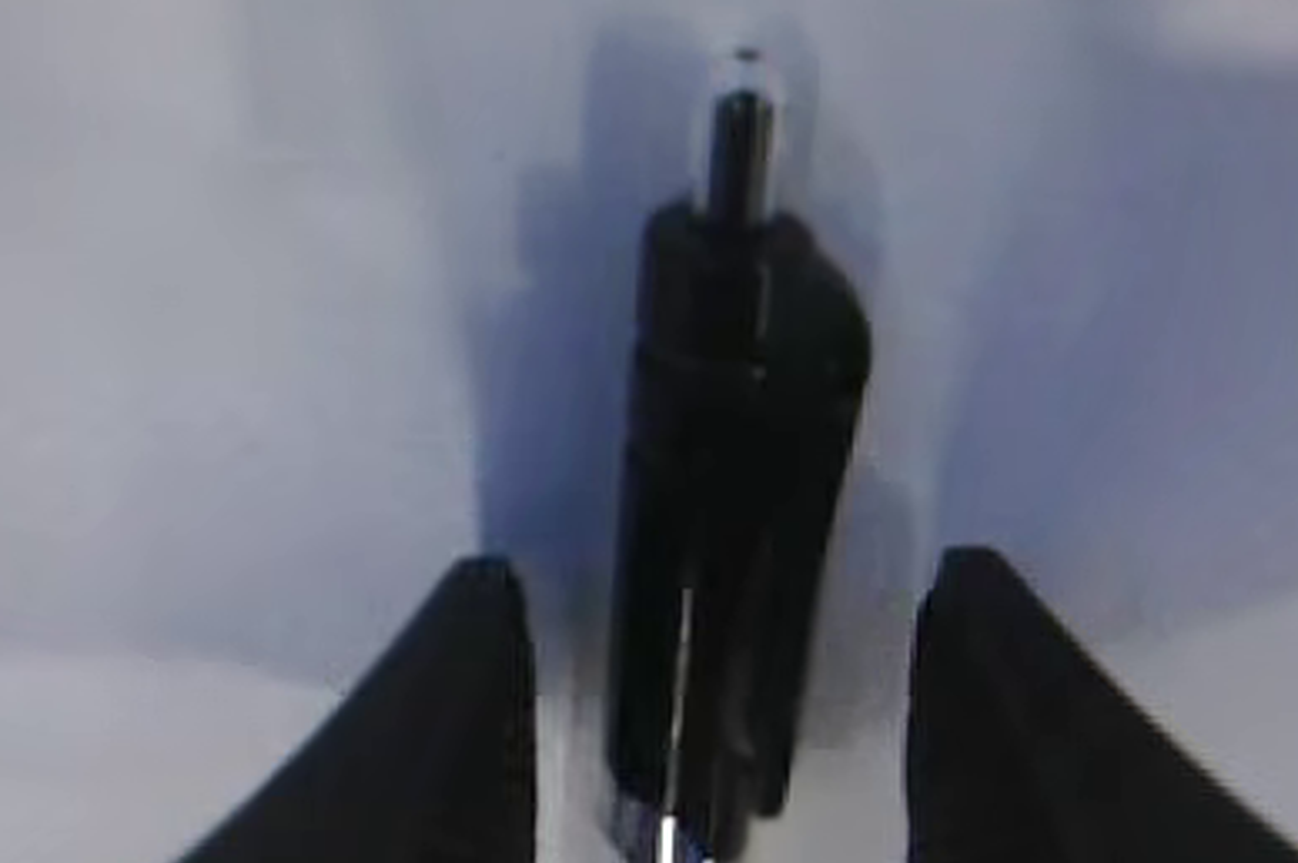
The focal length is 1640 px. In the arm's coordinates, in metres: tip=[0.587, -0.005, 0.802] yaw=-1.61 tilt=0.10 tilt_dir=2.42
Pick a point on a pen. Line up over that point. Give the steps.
Pen: at (754, 329)
Where the gripper would land: (708, 600)
Offset right in the image ≈ 0.003 m
Offset up in the image ≈ 0.026 m
Image right, in the arm's axes = (cos(yaw), sin(yaw)) = (cos(-1.61), sin(-1.61)) = (-0.039, -0.999)
Image up, in the arm's axes = (-sin(yaw), cos(yaw)) = (0.999, -0.039)
Move = offset right * image right + offset up * image up = 0.003 * (-0.039, -0.999) + 0.026 * (0.999, -0.039) = (0.026, -0.004) m
Target = tip + move = (0.587, -0.005) + (0.026, -0.004) = (0.613, -0.009) m
Length of the move = sqrt(0.026^2 + (-0.004)^2) = 0.026 m
Lined up before the move (within 0.02 m)? 0.026 >= 0.02, so no
